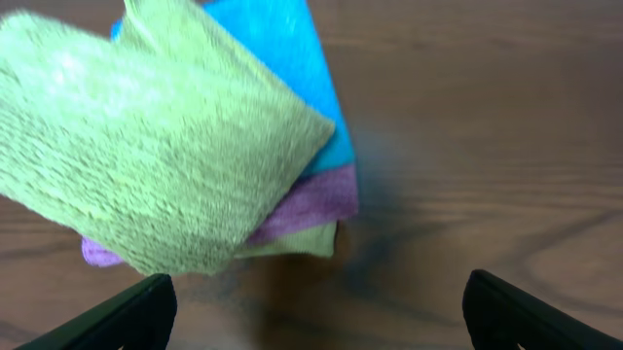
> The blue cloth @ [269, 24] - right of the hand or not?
no
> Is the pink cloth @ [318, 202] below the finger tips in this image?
No.
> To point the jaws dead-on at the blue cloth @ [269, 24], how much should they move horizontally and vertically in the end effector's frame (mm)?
You'd move 29 mm to the left and 70 mm up.
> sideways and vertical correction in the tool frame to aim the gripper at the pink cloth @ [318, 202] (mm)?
The sideways and vertical offset from the gripper's axis to the pink cloth @ [318, 202] is 3 mm to the right and 25 mm down.
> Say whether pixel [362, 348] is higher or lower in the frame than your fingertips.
In the frame, pixel [362, 348] appears lower than the fingertips.
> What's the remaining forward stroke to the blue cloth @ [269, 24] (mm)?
Roughly 155 mm.
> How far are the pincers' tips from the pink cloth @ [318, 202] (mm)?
Looks like 95 mm.
